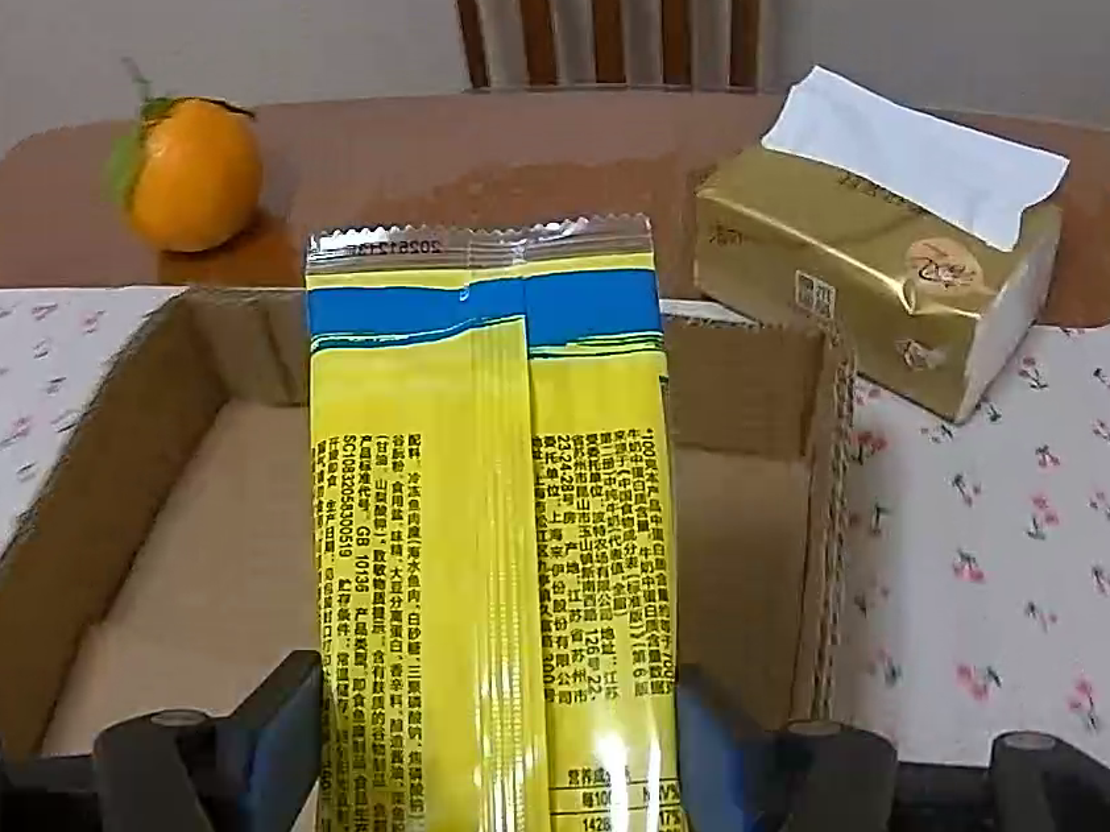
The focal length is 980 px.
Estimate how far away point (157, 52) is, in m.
1.31
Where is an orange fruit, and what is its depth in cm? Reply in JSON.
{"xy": [185, 176], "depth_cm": 46.0}
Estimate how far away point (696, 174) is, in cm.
48.9
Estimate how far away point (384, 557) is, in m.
0.14
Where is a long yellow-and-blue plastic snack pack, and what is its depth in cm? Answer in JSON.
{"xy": [492, 460], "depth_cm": 14.6}
